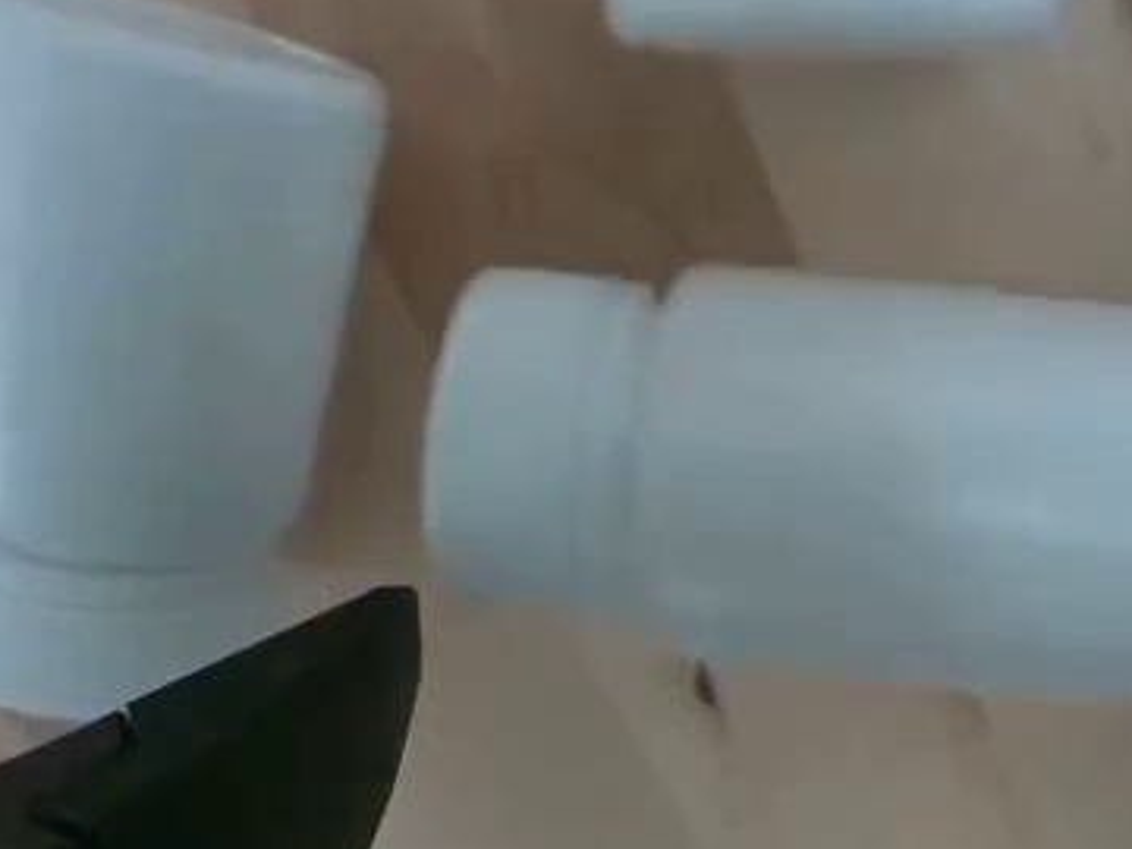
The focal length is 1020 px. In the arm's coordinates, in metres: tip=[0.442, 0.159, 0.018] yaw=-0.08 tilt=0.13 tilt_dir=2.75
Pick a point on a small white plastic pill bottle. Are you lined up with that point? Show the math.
Small white plastic pill bottle: pixel (837, 495)
Going straight down, the gripper lands at: (798, 622)
Offset right in the image ≈ 0.003 m
Offset up in the image ≈ 0.020 m
Image right, in the arm's axes = (cos(yaw), sin(yaw)) = (cos(-0.08), sin(-0.08)) = (0.997, -0.080)
Image up, in the arm's axes = (-sin(yaw), cos(yaw)) = (0.080, 0.997)
Move = offset right × image right + offset up × image up = 0.003 × (0.997, -0.080) + 0.020 × (0.080, 0.997) = (0.005, 0.020) m
New position = tip + move = (0.442, 0.159) + (0.005, 0.020) = (0.447, 0.179) m
Length of the move = √(0.005² + 0.020²) = 0.021 m
Lined up (within 0.02 m)? 0.021 ≥ 0.02, so no
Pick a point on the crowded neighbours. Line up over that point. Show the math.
Crowded neighbours: pixel (114, 350)
Going straight down, the gripper lands at: (798, 622)
Offset right in the image ≈ -0.064 m
Offset up in the image ≈ 0.030 m
Image right, in the arm's axes = (cos(yaw), sin(yaw)) = (cos(-0.08), sin(-0.08)) = (0.997, -0.080)
Image up, in the arm's axes = (-sin(yaw), cos(yaw)) = (0.080, 0.997)
Move = offset right × image right + offset up × image up = -0.064 × (0.997, -0.080) + 0.030 × (0.080, 0.997) = (-0.061, 0.035) m
New position = tip + move = (0.442, 0.159) + (-0.061, 0.035) = (0.381, 0.194) m
Length of the move = √((-0.061)² + 0.035²) = 0.070 m
Lined up before the move (within 0.02 m)? 0.070 ≥ 0.02, so no
